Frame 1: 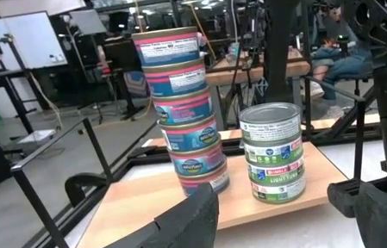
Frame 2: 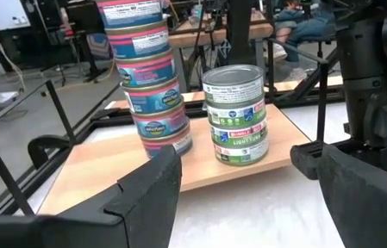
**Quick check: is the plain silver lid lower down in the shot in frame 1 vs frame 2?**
yes

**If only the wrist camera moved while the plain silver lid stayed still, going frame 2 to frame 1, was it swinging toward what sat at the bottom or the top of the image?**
the top

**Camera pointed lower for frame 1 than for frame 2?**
no

